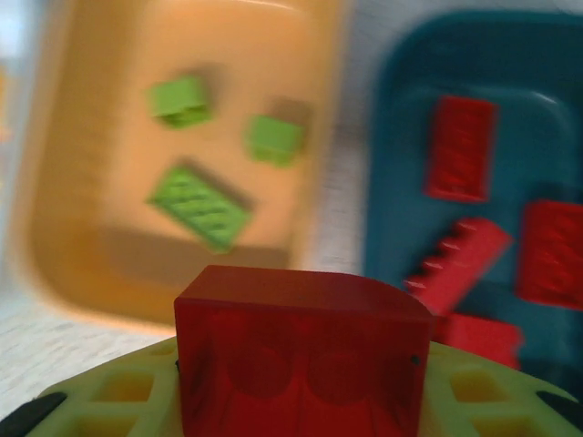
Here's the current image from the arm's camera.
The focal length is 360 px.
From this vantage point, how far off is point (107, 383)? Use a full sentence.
From the lens, point (107, 383) is about 0.064 meters away.

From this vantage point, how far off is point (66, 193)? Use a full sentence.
From the lens, point (66, 193) is about 0.220 meters away.

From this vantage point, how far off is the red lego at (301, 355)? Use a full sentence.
From the lens, the red lego at (301, 355) is about 0.060 meters away.

